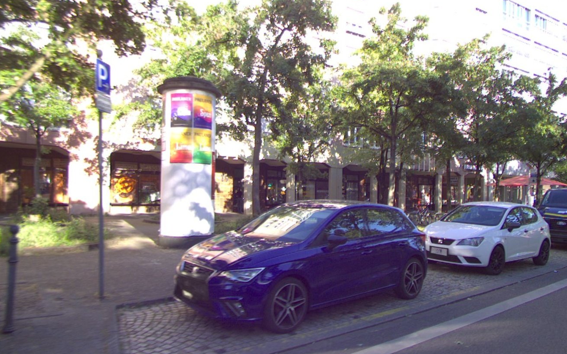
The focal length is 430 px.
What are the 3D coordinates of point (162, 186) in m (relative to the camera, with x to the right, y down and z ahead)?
(-3.10, 0.23, 11.02)

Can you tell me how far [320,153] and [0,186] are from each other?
1858cm

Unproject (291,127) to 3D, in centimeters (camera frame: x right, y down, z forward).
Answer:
(24, -159, 1431)

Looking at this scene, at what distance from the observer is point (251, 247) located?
196 inches

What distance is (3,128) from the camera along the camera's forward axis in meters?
19.2

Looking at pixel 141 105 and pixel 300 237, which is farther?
pixel 141 105

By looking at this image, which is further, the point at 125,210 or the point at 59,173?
the point at 125,210

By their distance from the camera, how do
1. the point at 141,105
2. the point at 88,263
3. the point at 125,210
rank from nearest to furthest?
the point at 88,263 → the point at 141,105 → the point at 125,210

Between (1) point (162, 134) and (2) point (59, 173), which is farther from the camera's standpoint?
(2) point (59, 173)

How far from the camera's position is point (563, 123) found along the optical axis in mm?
23129

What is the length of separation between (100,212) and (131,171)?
3845 mm

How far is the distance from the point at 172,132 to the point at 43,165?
15441mm

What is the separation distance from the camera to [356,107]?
61.7 feet

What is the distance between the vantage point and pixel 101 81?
5.84 m

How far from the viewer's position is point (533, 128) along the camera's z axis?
65.2 ft

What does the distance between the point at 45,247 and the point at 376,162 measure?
800 inches

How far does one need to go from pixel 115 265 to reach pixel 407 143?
19253 mm

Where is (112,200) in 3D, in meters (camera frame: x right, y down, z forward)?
(-10.00, 1.34, 25.23)

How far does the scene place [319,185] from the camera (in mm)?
39208

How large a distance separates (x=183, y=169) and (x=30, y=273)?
4.31m

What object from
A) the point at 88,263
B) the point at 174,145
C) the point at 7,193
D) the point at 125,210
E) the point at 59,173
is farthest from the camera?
the point at 125,210

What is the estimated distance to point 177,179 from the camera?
1078 cm

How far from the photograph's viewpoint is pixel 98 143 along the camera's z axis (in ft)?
71.4
